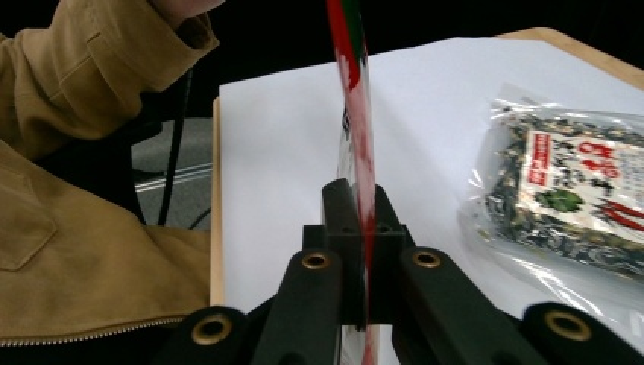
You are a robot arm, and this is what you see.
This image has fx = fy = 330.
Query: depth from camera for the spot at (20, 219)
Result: 0.248 m, roughly.
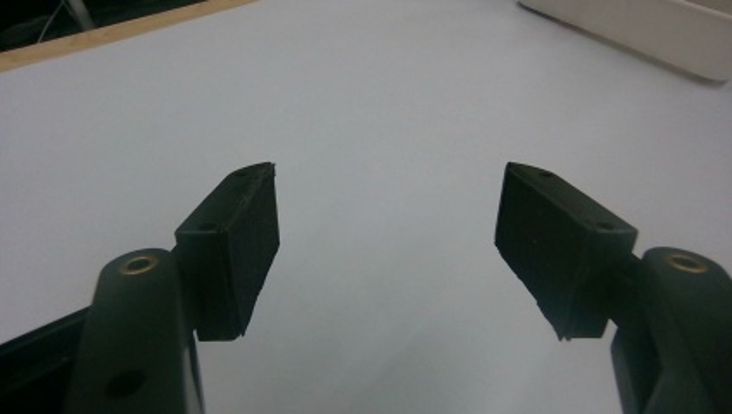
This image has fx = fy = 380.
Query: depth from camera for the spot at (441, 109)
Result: 0.275 m, roughly.
